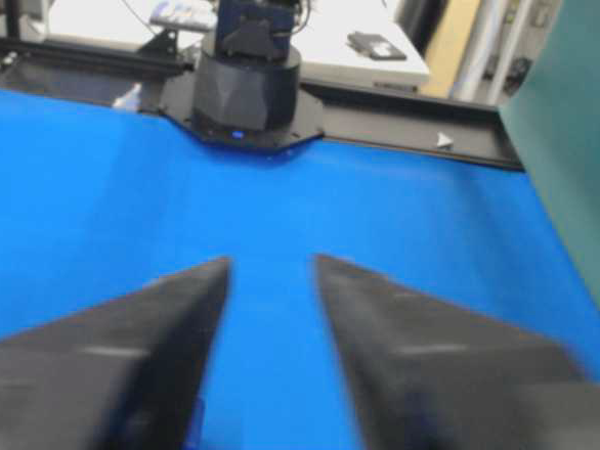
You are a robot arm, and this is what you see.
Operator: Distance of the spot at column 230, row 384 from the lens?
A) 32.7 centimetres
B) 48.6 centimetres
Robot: B
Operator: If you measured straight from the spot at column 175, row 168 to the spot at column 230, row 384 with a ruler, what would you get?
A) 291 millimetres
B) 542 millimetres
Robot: A
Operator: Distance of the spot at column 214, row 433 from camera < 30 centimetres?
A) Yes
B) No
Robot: B
